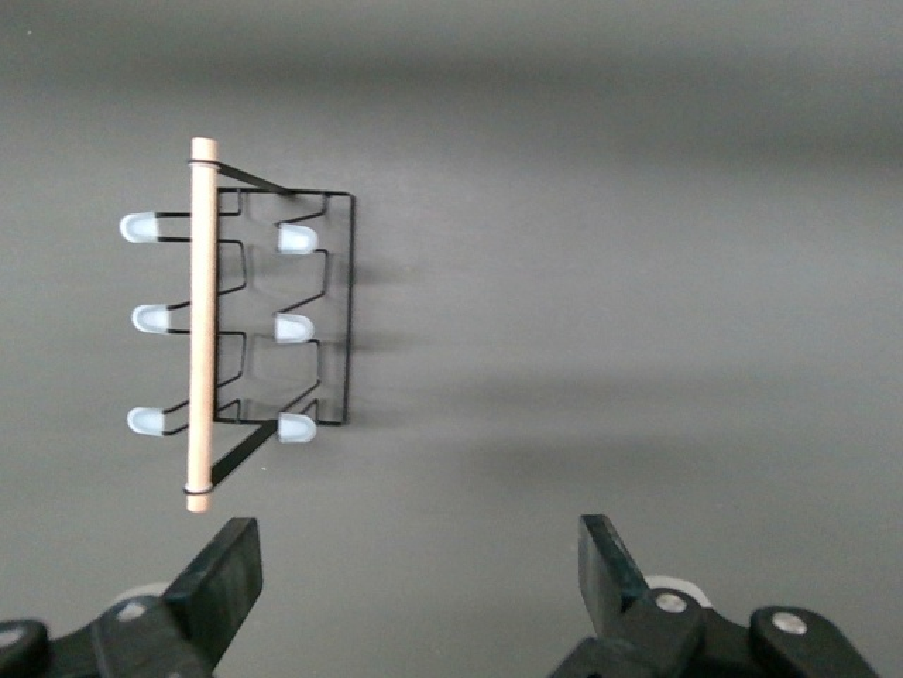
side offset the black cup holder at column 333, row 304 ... Left by 4.3 in
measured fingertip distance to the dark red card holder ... Dark red card holder not visible
